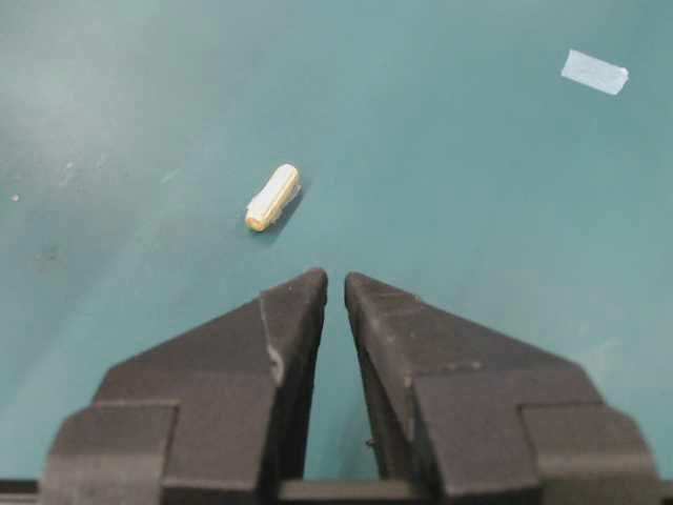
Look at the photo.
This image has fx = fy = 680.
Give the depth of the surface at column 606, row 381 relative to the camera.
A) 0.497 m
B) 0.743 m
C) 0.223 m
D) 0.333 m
C) 0.223 m

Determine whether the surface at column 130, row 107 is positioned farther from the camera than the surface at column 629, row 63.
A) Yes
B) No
B) No

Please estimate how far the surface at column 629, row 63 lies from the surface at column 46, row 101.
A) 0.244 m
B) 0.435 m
A) 0.244 m

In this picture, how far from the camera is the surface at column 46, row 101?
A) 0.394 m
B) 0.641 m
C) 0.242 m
C) 0.242 m

